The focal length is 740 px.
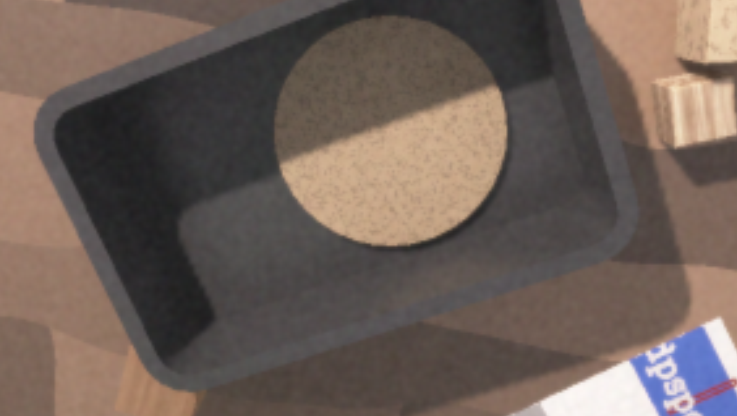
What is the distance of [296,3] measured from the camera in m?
0.225

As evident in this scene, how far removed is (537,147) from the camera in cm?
28.2

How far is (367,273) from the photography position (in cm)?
29.6

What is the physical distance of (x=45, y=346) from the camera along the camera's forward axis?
0.318 metres

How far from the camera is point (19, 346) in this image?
1.047 feet

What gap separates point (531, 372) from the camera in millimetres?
313

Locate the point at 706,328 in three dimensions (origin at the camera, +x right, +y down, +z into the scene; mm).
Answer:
(139, 49, 303)

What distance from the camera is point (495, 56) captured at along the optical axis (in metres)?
0.273

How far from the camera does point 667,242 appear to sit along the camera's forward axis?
29.4 cm
